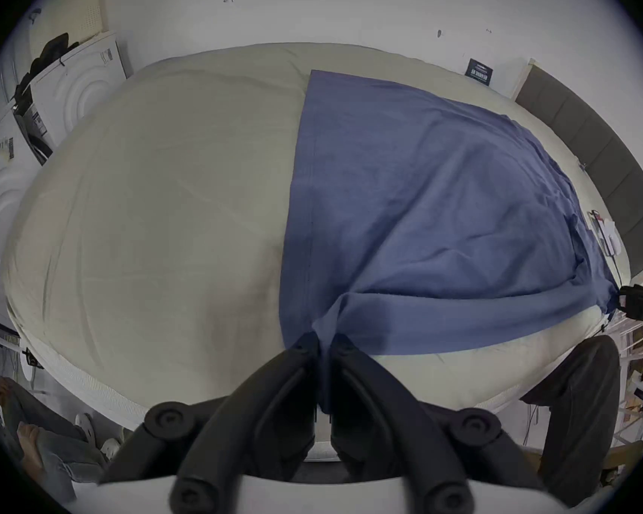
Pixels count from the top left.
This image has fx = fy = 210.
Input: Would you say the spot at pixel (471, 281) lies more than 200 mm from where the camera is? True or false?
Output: False
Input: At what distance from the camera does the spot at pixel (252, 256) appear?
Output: Somewhere near 14.8 cm.
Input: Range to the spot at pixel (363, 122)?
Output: I'd estimate 22.8 cm.
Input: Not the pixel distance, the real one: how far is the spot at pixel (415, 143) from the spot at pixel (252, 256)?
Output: Estimated: 22.4 cm.
